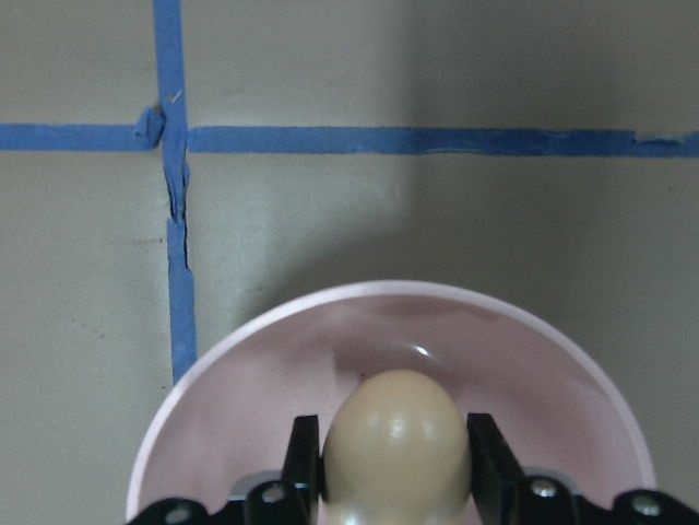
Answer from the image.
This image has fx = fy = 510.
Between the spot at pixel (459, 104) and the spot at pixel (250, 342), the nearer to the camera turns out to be the spot at pixel (250, 342).
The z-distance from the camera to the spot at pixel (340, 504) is 13.9 centimetres.
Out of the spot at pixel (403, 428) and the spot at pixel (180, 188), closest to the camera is the spot at pixel (403, 428).
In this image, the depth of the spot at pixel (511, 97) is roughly 19.0 centimetres.
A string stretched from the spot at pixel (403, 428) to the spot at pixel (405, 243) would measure 8.1 centimetres.
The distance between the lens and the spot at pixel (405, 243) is 19.9 centimetres.
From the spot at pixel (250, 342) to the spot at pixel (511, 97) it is 13.0 centimetres.
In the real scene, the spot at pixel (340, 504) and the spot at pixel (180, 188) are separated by 12.6 centimetres, point to point.
